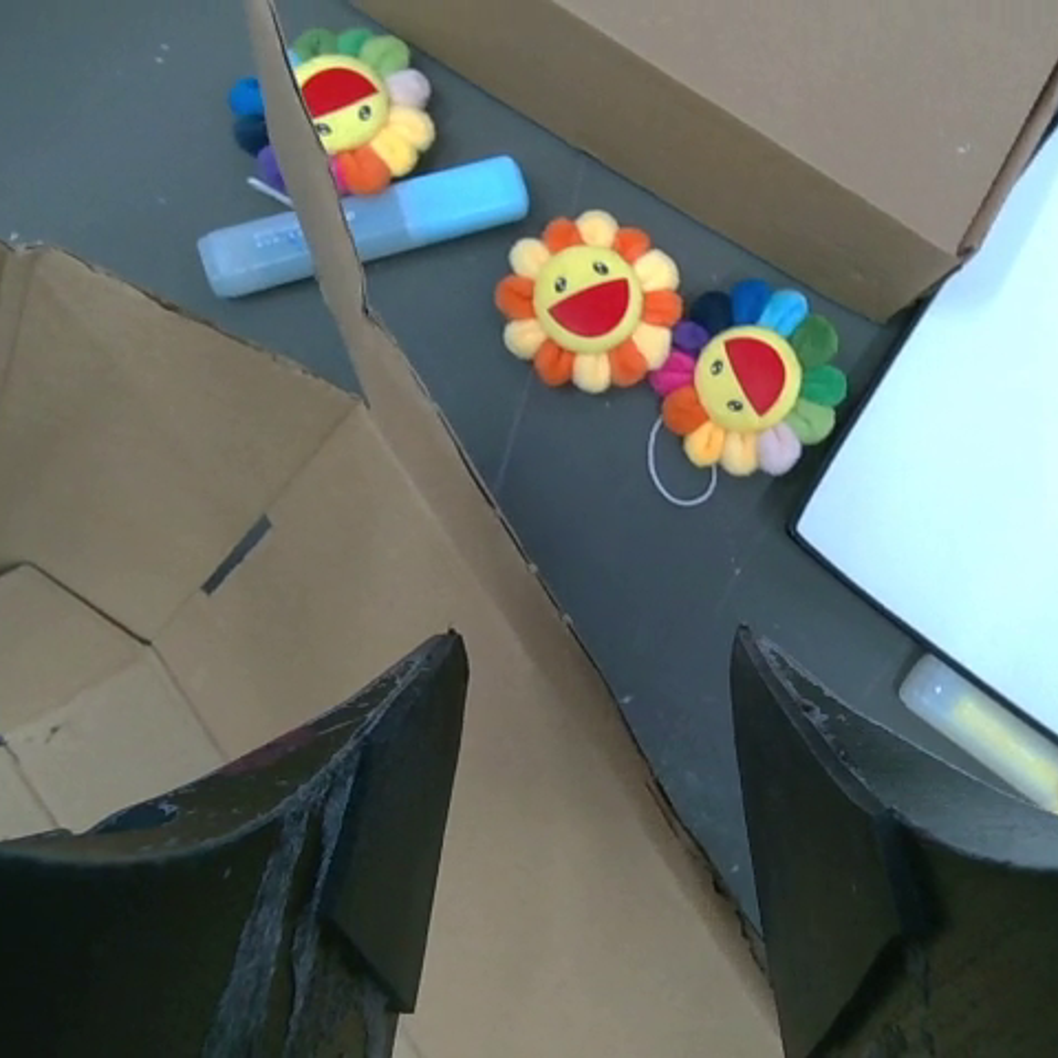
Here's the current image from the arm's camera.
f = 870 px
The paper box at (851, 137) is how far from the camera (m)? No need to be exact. 0.29
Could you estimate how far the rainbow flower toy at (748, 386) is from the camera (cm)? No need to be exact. 32
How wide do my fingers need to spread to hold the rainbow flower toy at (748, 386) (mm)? 69
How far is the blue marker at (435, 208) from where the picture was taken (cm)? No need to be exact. 31
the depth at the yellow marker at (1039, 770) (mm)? 337
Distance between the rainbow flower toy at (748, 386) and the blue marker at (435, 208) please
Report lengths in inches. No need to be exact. 5
